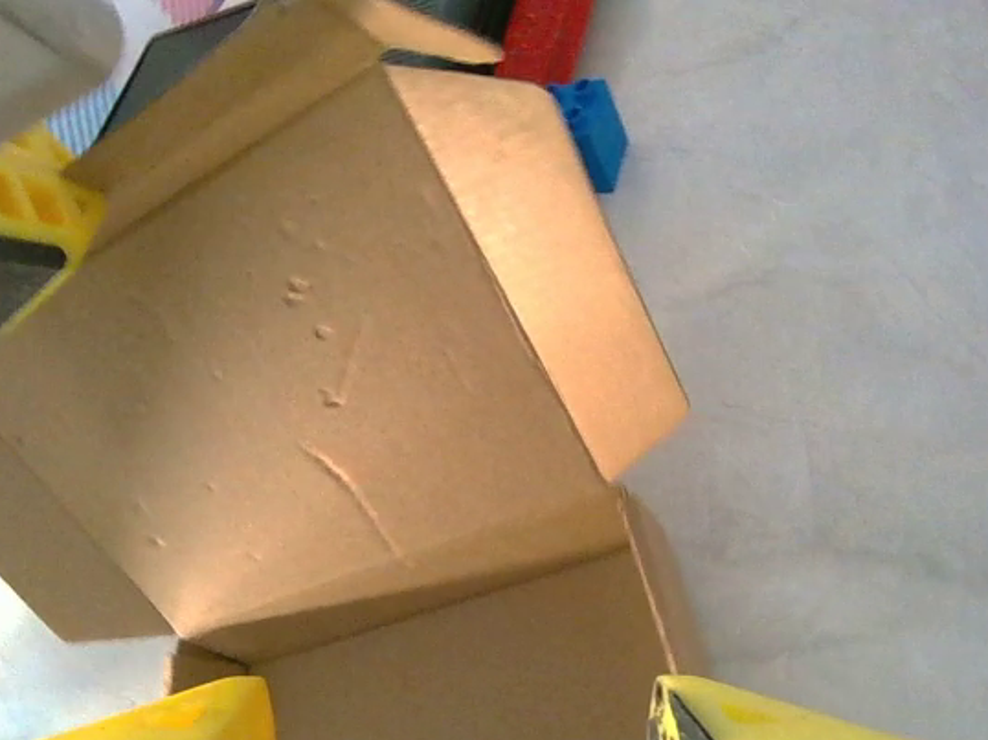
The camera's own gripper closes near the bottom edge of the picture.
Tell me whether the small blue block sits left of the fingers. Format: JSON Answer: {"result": false}
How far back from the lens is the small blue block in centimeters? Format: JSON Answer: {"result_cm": 31}
